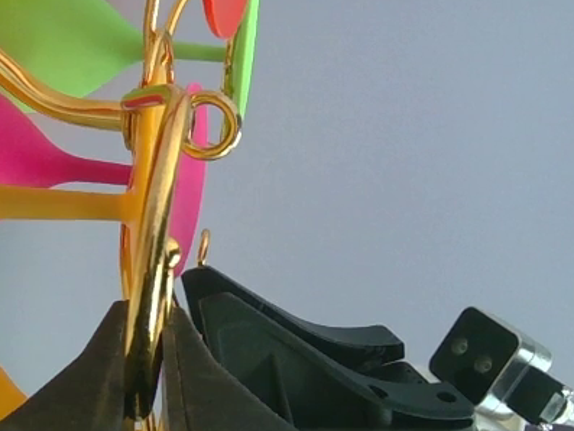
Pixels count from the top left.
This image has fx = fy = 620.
<question>Check whether the point at (547, 248) lies at a greater depth than the point at (58, 404). Answer yes or no.</question>
<answer>Yes.</answer>
<question>The point at (246, 239) and the point at (58, 404): distance, in cm?</question>
<answer>Approximately 66.4 centimeters.</answer>
<question>Guess how far the point at (246, 239) is from the lens. [cm]</question>
<answer>About 74.4 centimeters.</answer>
<question>Of the point at (101, 300) and the point at (480, 414), which lies nearer to the camera?</question>
<answer>The point at (480, 414).</answer>
<question>Say the depth of the point at (129, 18). [cm]</question>
<answer>I'd estimate 72.9 centimeters.</answer>
<question>In this picture, how far from the camera is the point at (341, 57), in cm?</question>
<answer>Approximately 72.7 centimeters.</answer>
